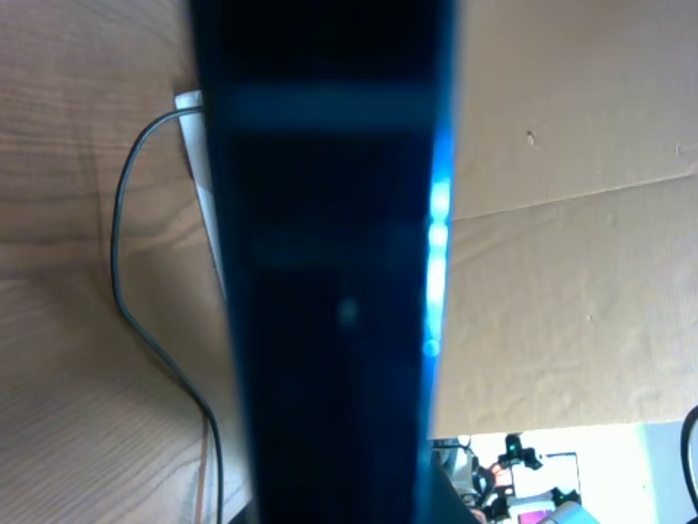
* **point (646, 313) distance from lens:** 77.5 cm
* **farther-by point (621, 329) vs point (5, 358):** 53.0 cm
* **depth reading for point (675, 66):** 71.0 cm
* **point (70, 402) z distance from camera:** 29.4 cm
* **point (508, 28) distance from lens:** 77.2 cm
* **Distance (point (675, 66), point (70, 402)):** 88.8 cm
* **spatial distance point (611, 96) to point (646, 313):** 36.5 cm
